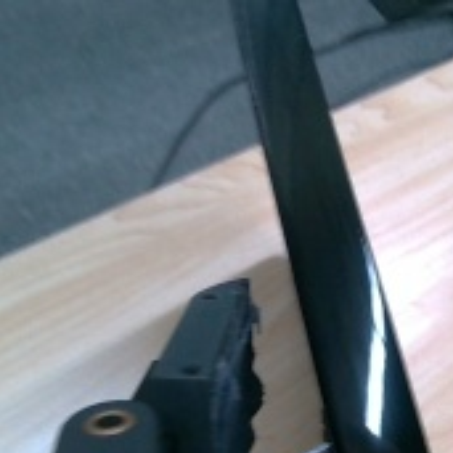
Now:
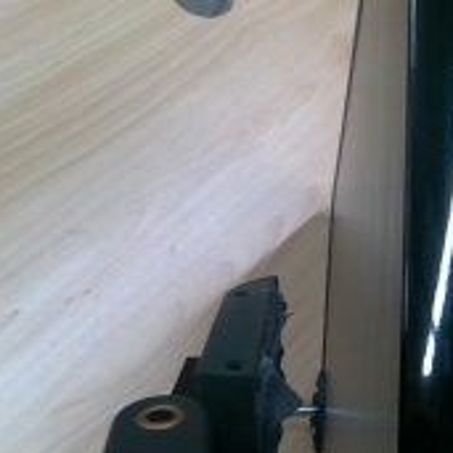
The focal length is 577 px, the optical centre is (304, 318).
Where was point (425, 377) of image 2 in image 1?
moved
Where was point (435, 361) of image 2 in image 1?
moved
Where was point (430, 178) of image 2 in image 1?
moved
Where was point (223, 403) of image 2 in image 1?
on the gripper
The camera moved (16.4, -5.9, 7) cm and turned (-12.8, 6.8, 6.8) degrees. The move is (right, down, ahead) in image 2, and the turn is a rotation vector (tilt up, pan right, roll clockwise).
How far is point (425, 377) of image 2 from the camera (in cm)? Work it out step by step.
Match in image 1: it moved, so can't triangulate
Depth by eye ≈ 7.3 cm
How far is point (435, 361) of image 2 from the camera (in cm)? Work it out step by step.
Match in image 1: it moved, so can't triangulate
Depth by eye ≈ 7.3 cm
